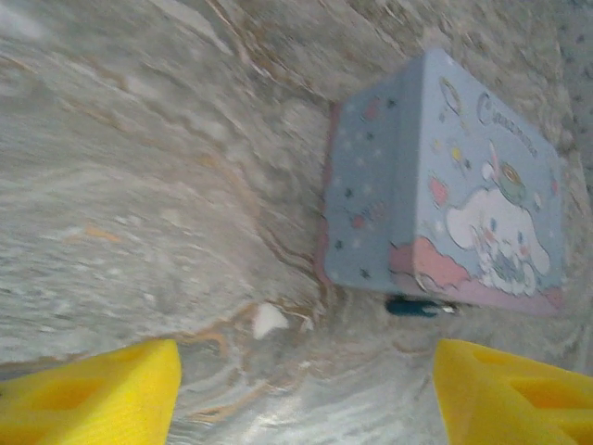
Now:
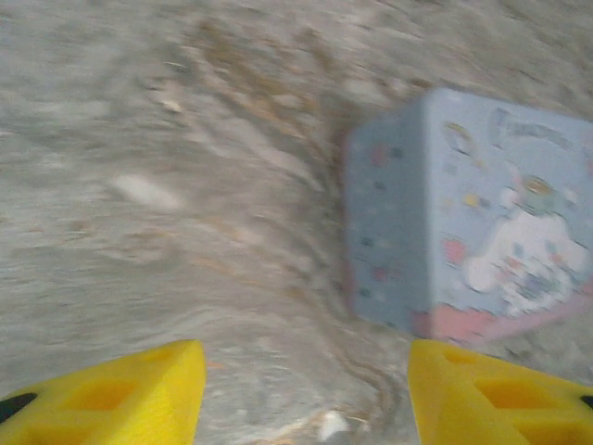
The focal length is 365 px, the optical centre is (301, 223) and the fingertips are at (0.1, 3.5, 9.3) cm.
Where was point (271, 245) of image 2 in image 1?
[175, 103]
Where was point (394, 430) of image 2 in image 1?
[341, 329]
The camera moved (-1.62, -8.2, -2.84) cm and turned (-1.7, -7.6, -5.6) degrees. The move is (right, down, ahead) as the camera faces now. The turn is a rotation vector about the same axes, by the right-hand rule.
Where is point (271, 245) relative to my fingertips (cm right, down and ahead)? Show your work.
Same point in image 1: (175, 103)
Lens distortion: small
With the camera's turn undone = (175, 103) rotated by (1.7, 7.6, 5.6) degrees = (238, 86)
Shift in y = 86 - 245 = -159 px
Pixels from centre = 86 - 223 = -137 px
Depth = (focal length * move down - pixels from centre * move ahead) / shift = (365 * (-8.2) - (-137) * (-2.84)) / (-159) = (-2993 - 389.08) / (-159) = -3382.08 / (-159) = 21.3 cm
Right of the camera = (x - centre x) * depth / focal length = (271 - 301) * 21.3 / 365 = -1.8 cm
Down from the camera = (y - centre y) * depth / focal length = (245 - 223) * 21.3 / 365 = 1.3 cm
Offset = (right, down, depth) - fingertips = (-1.8, 1.3, 21.3) - (0.1, 3.5, 9.3) = (-1.9, -2.2, 12.0) cm
Is that point where the fingertips would close? no
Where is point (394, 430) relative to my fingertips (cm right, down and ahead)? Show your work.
Same point in image 1: (341, 329)
Lens distortion: small
With the camera's turn undone = (341, 329) rotated by (1.7, 7.6, 5.6) degrees = (380, 325)
Shift in y = 325 - 430 = -105 px
Pixels from centre = 325 - 223 = 102 px
Depth = (focal length * move down - pixels from centre * move ahead) / shift = (365 * (-8.2) - 102 * (-2.84)) / (-105) = (-2993 - (-289.68)) / (-105) = -2703.32 / (-105) = 25.7 cm
Right of the camera ~ 6.6 cm
Down from the camera ~ 14.8 cm
Offset = (right, down, depth) - fingertips = (6.6, 14.8, 25.7) - (0.1, 3.5, 9.3) = (6.5, 11.3, 16.4) cm
Is that point where the fingertips would close? no
